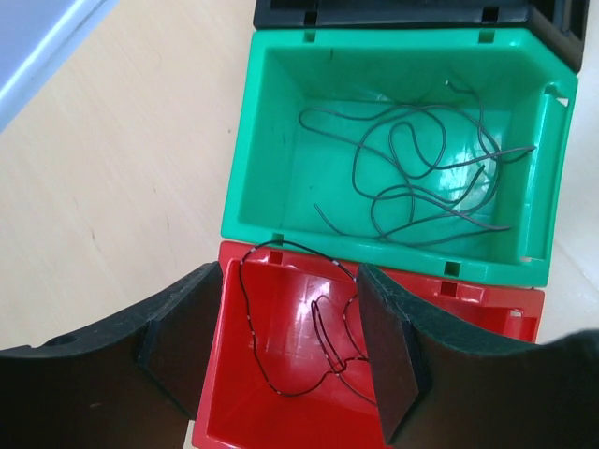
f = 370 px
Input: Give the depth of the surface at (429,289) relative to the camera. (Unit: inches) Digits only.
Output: 6.9
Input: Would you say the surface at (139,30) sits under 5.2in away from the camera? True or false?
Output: false
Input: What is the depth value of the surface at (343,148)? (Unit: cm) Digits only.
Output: 26.5
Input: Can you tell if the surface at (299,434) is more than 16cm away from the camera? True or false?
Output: true
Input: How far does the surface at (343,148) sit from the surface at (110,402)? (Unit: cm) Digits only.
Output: 22.8
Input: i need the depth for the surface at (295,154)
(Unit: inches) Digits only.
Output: 10.8
